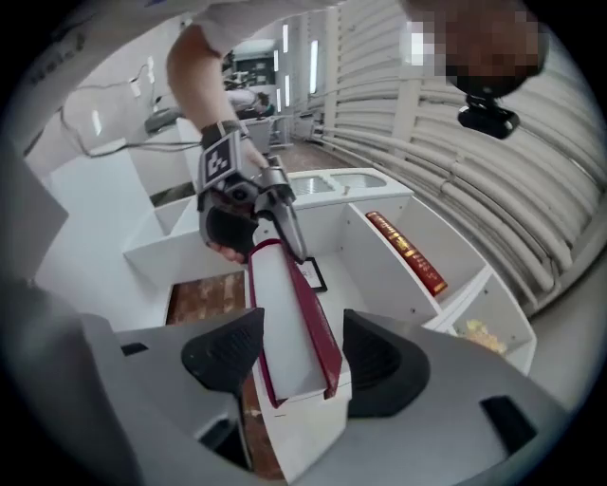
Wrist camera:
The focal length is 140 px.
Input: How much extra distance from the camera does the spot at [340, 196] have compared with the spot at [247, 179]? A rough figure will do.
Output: 0.30 m.
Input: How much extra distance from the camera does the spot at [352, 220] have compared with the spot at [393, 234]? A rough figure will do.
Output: 0.12 m.
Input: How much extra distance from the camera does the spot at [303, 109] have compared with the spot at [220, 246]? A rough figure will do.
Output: 3.29 m.
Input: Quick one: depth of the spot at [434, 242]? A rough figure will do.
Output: 0.44 m.
